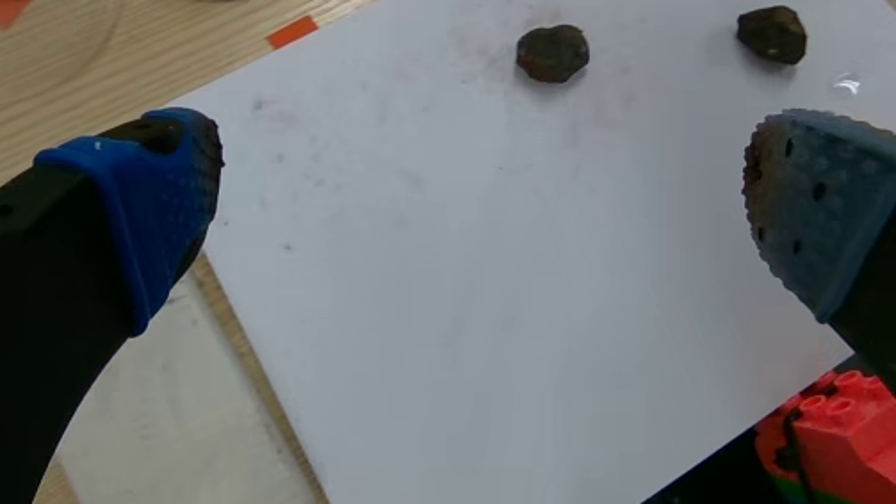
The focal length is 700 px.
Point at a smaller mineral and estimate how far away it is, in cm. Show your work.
Pixel: (772, 32)
Edge pixels: (772, 8), (772, 61)
Size in pixels = 61 - 8 = 53 px
Actual size ≈ 2.2 cm
Distance = focal length * actual size / size in pixels = 700 * 2.2 / 53 = 29.1 cm
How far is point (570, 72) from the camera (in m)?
0.27
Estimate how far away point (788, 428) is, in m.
0.24
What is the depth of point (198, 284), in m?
0.25
